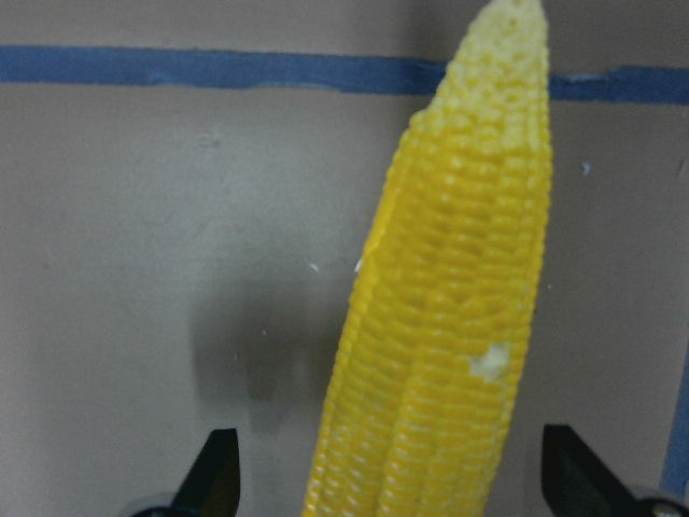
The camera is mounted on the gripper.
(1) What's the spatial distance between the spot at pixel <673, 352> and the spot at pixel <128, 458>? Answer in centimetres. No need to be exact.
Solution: 19 centimetres
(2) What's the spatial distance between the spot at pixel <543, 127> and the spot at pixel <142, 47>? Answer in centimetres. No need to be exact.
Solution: 11 centimetres
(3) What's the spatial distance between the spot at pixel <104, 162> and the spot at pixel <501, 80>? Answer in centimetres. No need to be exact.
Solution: 11 centimetres
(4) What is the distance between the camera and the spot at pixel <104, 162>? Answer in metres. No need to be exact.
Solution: 0.15 metres
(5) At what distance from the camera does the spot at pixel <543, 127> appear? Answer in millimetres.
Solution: 116 millimetres
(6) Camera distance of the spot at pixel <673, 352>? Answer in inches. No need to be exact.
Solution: 6 inches
